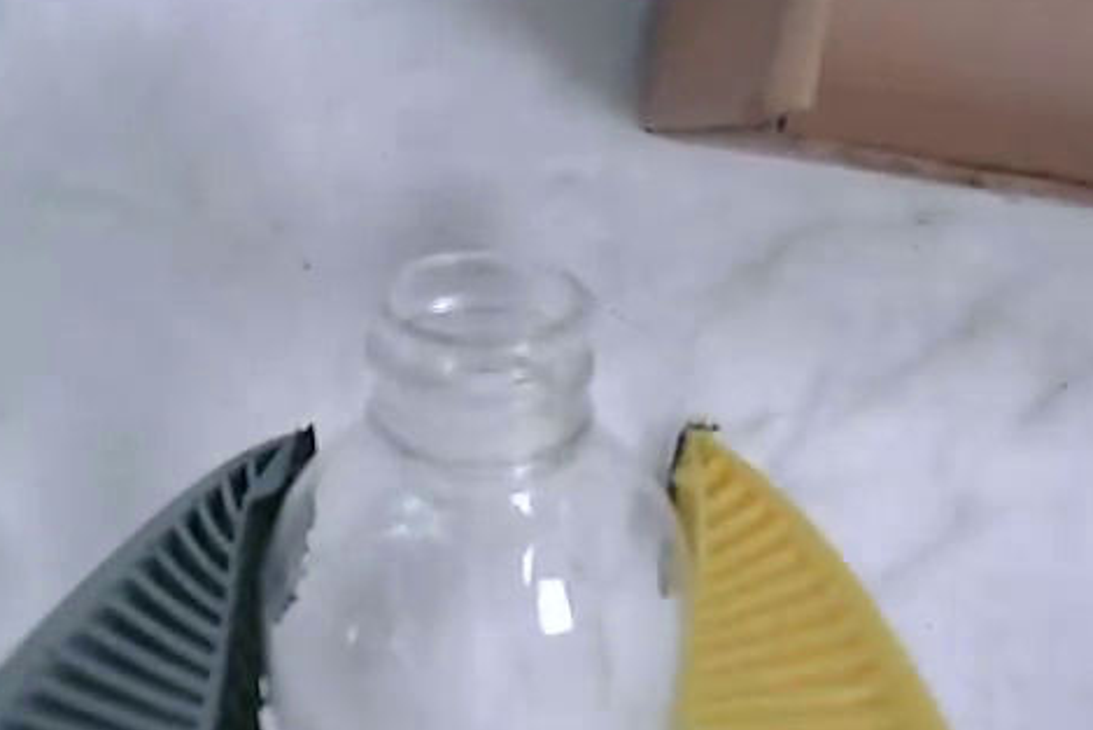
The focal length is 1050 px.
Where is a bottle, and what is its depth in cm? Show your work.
Location: (471, 602)
Edges: (269, 553), (677, 562)
Size in pixels = sqrt((677 - 269)^2 + (562 - 553)^2) = 408 px
Real size ≈ 4.3 cm
Distance from the camera = focal length * real size / size in pixels = 1050 * 4.3 / 408 = 11.1 cm
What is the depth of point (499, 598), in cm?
10.8
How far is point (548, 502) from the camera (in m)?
0.113
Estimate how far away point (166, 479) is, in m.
0.158
